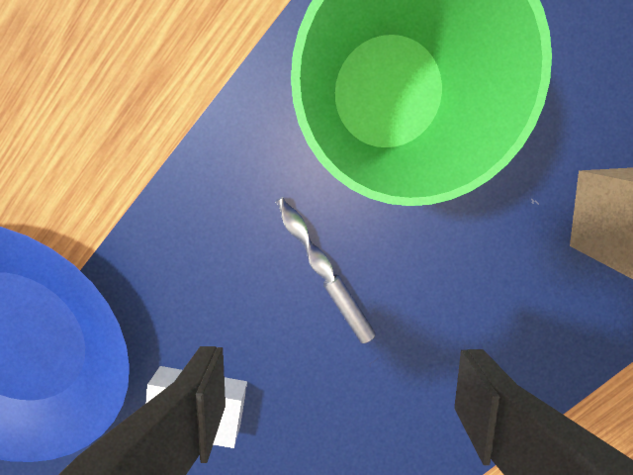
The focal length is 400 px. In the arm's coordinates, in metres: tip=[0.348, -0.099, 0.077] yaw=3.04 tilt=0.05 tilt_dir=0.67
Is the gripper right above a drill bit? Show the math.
Drill bit: pixel (327, 274)
Where the gripper would land: (335, 266)
Gap right in the picture ≈ -0.005 m
Gap up in the picture ≈ -0.002 m
Picture right, in the arm's axes = (cos(yaw), sin(yaw)) = (cos(3.04), sin(3.04)) = (-0.995, 0.101)
Picture up, in the arm's axes = (-sin(yaw), cos(yaw)) = (-0.101, -0.995)
Move = gap right · picture right + gap up · picture up = -0.005 · (-0.995, 0.101) + (-0.002) · (-0.101, -0.995) = (0.005, 0.001) m
New position = tip + move = (0.348, -0.099) + (0.005, 0.001) = (0.353, -0.098) m
Length of the move = √(0.005² + 0.001²) = 0.005 m
Lined up (within 0.02 m)? 0.005 < 0.02, so yes
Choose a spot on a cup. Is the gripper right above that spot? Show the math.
Cup: pixel (419, 91)
Where the gripper would land: (335, 266)
Gap right in the picture ≈ 0.040 m
Gap up in the picture ≈ 0.098 m
Picture right, in the arm's axes = (cos(yaw), sin(yaw)) = (cos(3.04), sin(3.04)) = (-0.995, 0.101)
Picture up, in the arm's axes = (-sin(yaw), cos(yaw)) = (-0.101, -0.995)
Move = gap right · picture right + gap up · picture up = 0.040 · (-0.995, 0.101) + 0.098 · (-0.101, -0.995) = (-0.050, -0.093) m
New position = tip + move = (0.348, -0.099) + (-0.050, -0.093) = (0.298, -0.192) m
Length of the move = √((-0.050)² + (-0.093)²) = 0.106 m
Lined up (within 0.02 m)? 0.106 ≥ 0.02, so no
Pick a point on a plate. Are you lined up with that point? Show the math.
Plate: pixel (54, 354)
Where the gripper would land: (335, 266)
Gap right in the picture ≈ -0.176 m
Gap up in the picture ≈ -0.061 m
Picture right, in the arm's axes = (cos(yaw), sin(yaw)) = (cos(3.04), sin(3.04)) = (-0.995, 0.101)
Picture up, in the arm's axes = (-sin(yaw), cos(yaw)) = (-0.101, -0.995)
Move = gap right · picture right + gap up · picture up = -0.176 · (-0.995, 0.101) + (-0.061) · (-0.101, -0.995) = (0.181, 0.043) m
New position = tip + move = (0.348, -0.099) + (0.181, 0.043) = (0.529, -0.056) m
Length of the move = √(0.181² + 0.043²) = 0.186 m
Lined up (within 0.02 m)? 0.186 ≥ 0.02, so no
